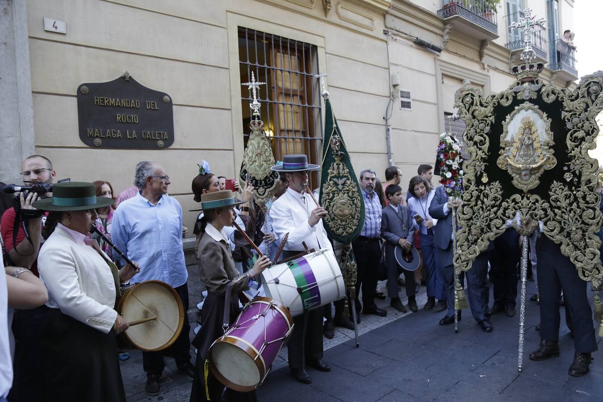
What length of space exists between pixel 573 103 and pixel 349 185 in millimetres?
2169

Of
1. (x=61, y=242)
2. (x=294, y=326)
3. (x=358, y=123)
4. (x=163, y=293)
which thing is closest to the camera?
(x=61, y=242)

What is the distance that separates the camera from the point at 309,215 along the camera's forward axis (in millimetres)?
4000

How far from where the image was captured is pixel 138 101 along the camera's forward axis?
5004mm

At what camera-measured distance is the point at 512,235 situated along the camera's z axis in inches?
212

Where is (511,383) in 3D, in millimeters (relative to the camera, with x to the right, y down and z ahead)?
(1779, 1548, 3447)

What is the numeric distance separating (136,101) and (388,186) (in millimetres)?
3574

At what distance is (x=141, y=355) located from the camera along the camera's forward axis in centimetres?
441

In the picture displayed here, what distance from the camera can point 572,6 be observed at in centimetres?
1655

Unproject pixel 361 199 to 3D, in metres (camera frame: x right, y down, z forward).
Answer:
(0.68, -0.01, 4.58)

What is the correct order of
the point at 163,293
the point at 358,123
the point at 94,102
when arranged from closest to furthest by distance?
1. the point at 163,293
2. the point at 94,102
3. the point at 358,123

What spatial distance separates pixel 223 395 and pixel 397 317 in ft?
10.2

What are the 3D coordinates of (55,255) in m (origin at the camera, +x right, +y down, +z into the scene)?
(-1.33, 0.29, 2.19)

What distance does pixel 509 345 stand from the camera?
4.27m

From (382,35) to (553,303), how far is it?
20.9 feet

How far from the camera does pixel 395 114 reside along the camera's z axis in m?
8.67

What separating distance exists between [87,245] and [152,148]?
2922 millimetres

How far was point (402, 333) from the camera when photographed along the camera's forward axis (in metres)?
4.71

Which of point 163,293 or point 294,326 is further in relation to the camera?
point 294,326

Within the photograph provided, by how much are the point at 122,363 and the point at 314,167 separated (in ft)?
9.25

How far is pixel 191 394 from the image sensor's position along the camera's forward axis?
2918 millimetres

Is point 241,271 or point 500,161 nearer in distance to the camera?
point 500,161
